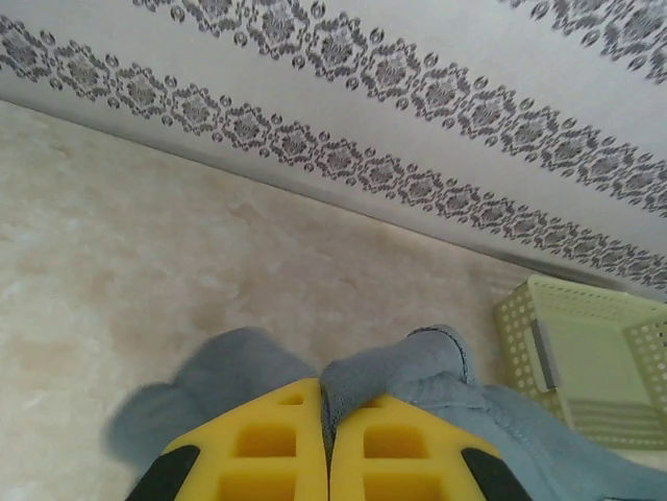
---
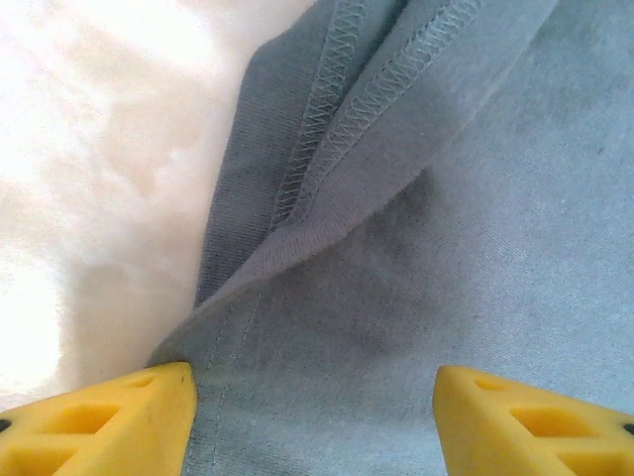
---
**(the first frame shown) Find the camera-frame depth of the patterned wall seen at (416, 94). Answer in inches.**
17.0 in.

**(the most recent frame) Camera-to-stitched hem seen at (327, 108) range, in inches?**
3.5 in.

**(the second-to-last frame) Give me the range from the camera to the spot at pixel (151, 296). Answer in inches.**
16.5 in.

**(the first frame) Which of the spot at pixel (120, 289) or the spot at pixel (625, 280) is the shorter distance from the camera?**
The spot at pixel (120, 289).

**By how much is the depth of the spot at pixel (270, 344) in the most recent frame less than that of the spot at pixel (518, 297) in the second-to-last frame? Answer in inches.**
17.3 in.

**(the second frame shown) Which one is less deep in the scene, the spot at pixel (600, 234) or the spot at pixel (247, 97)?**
The spot at pixel (247, 97).

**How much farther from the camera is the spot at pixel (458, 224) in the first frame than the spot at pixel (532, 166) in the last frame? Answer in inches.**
19.4 in.

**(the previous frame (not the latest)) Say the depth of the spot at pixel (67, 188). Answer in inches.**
17.3 in.

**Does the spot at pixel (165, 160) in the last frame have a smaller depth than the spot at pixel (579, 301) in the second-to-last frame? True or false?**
True.

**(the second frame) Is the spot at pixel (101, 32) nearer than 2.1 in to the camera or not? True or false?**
False.

